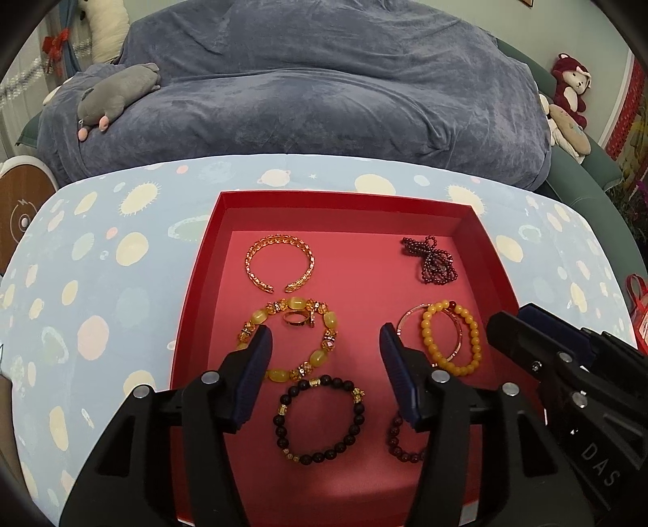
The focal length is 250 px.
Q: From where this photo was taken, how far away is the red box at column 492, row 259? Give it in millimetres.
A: approx. 184 mm
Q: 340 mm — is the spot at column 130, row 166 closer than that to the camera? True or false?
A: false
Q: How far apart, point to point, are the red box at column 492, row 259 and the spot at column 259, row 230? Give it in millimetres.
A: approx. 217 mm
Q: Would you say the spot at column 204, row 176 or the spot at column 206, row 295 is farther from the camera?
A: the spot at column 204, row 176
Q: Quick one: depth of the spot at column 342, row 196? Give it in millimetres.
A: approx. 205 mm
